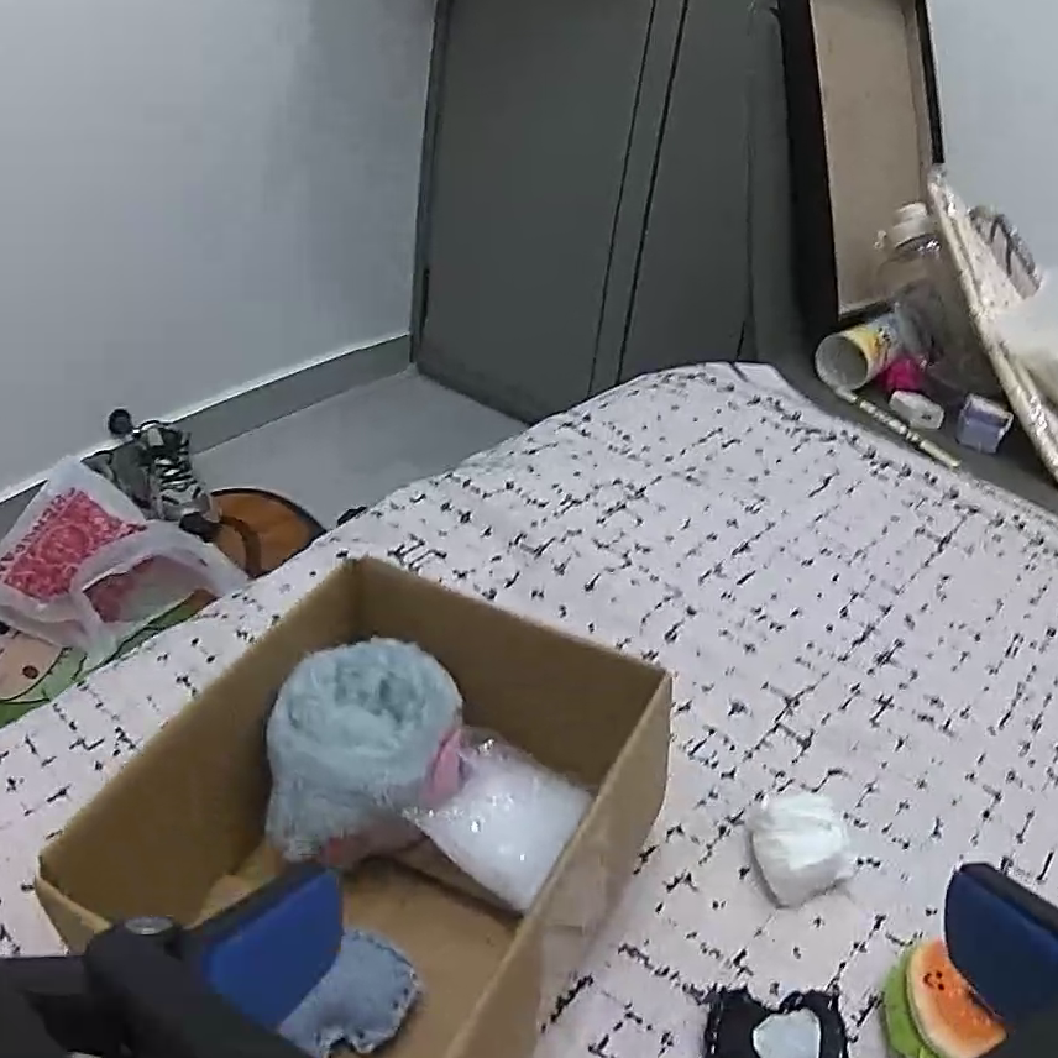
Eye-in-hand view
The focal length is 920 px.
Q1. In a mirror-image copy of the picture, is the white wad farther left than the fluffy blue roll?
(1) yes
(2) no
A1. 1

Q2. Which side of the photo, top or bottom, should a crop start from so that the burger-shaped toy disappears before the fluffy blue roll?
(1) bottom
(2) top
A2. 1

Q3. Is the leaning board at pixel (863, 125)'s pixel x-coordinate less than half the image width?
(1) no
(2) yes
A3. 1

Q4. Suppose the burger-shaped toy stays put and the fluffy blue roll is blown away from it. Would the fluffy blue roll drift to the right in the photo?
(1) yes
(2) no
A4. 2

